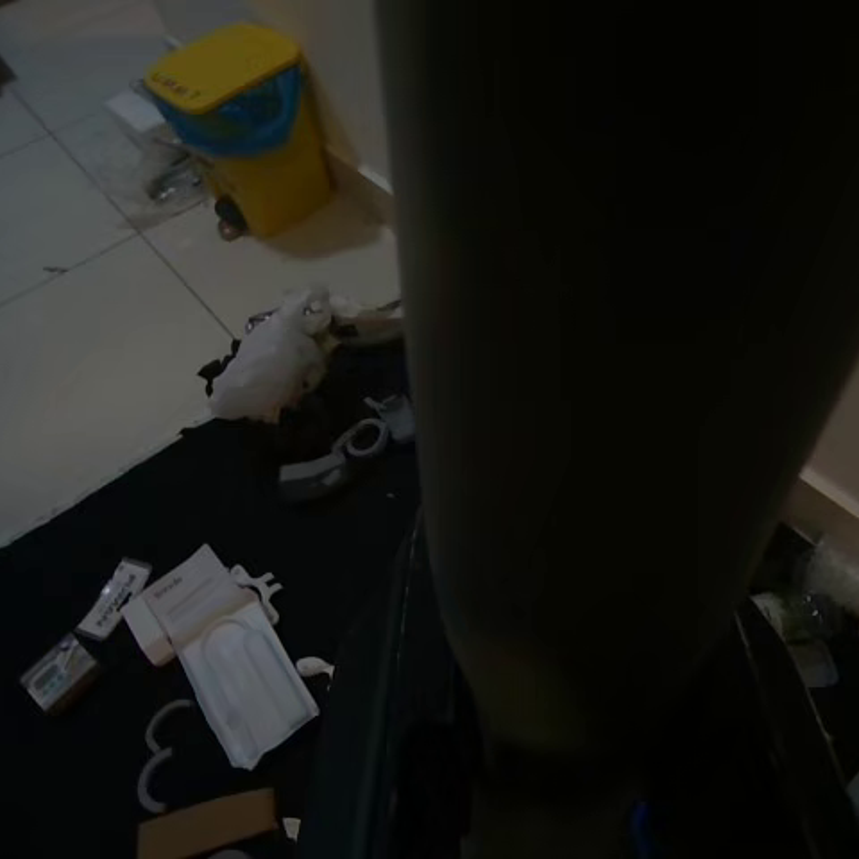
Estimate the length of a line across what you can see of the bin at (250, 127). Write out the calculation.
Actual size ≈ 11.8 cm
Edges: (198, 157), (308, 96)
Size in the image = √((308 − 198)² + (157 − 96)²) = 126 px
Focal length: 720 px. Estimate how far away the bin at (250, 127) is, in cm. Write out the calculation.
Distance from the camera = focal length × actual size / size in the image = 720 × 11.8 / 126 = 67.4 cm
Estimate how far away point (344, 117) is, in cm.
67.2
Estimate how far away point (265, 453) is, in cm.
54.3
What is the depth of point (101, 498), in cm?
53.8
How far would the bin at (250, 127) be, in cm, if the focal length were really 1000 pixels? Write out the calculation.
Distance from the camera = focal length × actual size / size in the image = 1000 × 11.8 / 126 = 93.7 cm
